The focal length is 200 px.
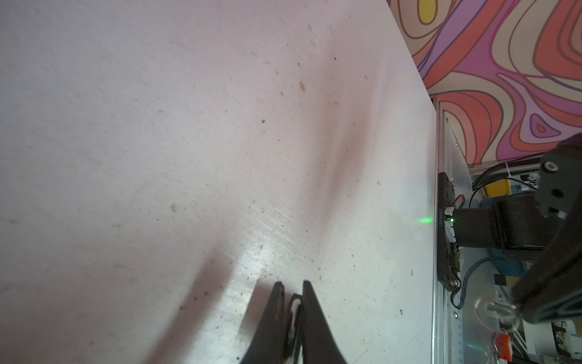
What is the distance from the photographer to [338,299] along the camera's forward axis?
0.16 metres

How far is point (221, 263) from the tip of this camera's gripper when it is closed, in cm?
4.1

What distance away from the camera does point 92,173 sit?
0.08 meters

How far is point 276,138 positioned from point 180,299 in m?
0.10

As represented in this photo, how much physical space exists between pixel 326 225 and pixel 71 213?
145mm

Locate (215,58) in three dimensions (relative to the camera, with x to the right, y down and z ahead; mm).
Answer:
(-47, -68, 123)

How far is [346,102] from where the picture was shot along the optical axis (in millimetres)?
217

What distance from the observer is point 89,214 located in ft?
0.26

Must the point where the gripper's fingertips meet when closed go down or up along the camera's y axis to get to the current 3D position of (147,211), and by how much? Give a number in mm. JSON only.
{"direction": "up", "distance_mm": 37}

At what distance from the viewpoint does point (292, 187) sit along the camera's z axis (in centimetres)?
14.9

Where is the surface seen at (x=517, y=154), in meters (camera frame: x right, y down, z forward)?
(0.608, -0.062, 0.549)

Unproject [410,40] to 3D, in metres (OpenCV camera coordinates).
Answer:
(0.254, -0.278, 0.438)

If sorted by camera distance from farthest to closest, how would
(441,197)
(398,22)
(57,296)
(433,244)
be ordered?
(398,22) → (441,197) → (433,244) → (57,296)

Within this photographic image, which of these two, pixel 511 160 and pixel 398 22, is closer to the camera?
pixel 398 22

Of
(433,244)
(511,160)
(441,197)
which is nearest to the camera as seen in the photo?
(433,244)

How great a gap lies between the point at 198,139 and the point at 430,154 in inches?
16.52

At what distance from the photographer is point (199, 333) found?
97 millimetres

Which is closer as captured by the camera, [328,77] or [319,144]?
[319,144]

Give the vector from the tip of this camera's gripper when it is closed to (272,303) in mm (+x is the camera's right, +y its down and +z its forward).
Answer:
(-8, -4, -12)

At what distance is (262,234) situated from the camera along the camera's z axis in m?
0.13

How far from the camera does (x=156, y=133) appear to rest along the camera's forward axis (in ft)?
0.32

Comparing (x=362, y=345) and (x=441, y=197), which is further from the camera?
(x=441, y=197)

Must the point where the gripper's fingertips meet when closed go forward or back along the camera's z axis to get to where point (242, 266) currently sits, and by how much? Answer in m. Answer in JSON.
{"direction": "forward", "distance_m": 0.022}

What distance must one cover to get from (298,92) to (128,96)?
0.12m

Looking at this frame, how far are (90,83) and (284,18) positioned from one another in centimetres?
14.6

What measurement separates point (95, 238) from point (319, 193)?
0.433ft

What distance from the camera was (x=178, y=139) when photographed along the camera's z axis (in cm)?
10.3
